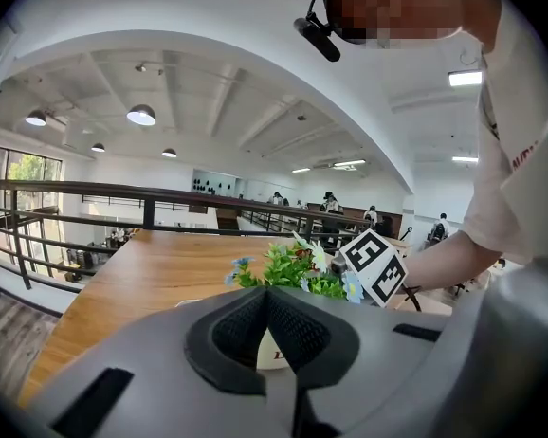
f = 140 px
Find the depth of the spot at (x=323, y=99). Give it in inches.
Around 44.7 in
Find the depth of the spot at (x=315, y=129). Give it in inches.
Around 151.1 in
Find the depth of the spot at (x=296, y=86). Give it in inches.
Around 40.6 in
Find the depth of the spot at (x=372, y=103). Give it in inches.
Around 64.9 in
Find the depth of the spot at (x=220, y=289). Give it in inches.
Around 13.1 in
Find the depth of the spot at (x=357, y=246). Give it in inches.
Around 8.1 in
